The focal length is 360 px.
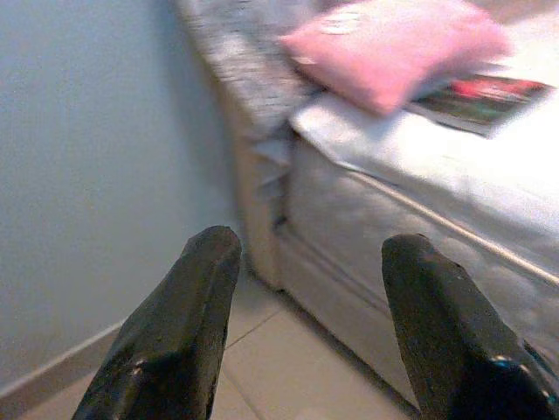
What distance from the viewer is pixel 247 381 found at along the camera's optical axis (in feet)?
2.665

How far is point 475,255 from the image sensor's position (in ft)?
1.586

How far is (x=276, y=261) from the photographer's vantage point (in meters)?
0.928

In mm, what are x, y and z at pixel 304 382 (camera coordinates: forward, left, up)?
(796, -45, -387)

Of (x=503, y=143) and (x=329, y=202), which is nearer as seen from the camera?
(x=503, y=143)

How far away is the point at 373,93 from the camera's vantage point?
558 millimetres

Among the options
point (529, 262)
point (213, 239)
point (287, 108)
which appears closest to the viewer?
point (213, 239)

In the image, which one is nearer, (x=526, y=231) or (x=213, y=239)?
(x=213, y=239)

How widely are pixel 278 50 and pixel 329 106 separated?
0.141m

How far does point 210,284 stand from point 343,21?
0.667 m

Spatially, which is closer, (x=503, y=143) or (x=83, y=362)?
(x=503, y=143)

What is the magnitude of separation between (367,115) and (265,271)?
1.758 feet

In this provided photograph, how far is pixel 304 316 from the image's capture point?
915 mm

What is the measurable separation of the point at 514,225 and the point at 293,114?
15.46 inches

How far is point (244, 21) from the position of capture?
1.978 ft

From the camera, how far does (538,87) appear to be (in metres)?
0.599

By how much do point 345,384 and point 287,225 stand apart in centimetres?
37.7

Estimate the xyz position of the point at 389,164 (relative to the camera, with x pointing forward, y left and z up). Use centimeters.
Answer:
(56.0, -16.7, 7.2)

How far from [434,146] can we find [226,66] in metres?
0.353

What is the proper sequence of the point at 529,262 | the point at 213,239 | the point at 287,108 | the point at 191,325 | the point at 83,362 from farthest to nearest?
the point at 83,362 > the point at 287,108 > the point at 529,262 > the point at 213,239 > the point at 191,325

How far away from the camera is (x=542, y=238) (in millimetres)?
425

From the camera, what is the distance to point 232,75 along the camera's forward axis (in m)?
0.582

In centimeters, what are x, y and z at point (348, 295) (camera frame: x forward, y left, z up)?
(74.8, -13.5, -17.8)
